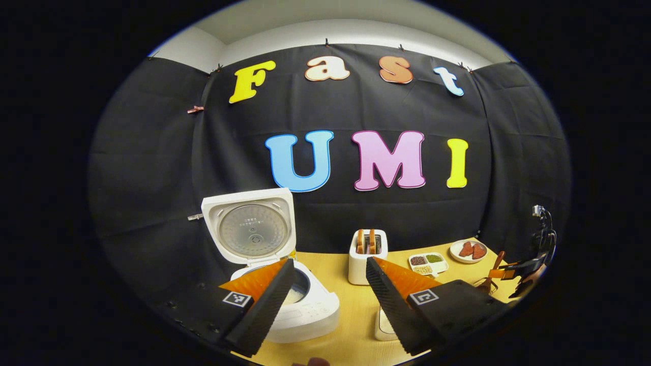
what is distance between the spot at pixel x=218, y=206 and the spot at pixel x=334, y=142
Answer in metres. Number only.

0.566

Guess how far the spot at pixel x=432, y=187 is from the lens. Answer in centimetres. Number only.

68.8

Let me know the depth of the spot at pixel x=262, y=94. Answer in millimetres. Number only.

708

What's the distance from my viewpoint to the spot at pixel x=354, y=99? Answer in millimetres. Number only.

681

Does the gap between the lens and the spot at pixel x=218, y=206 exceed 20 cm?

Yes

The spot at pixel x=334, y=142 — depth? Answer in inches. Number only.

28.3

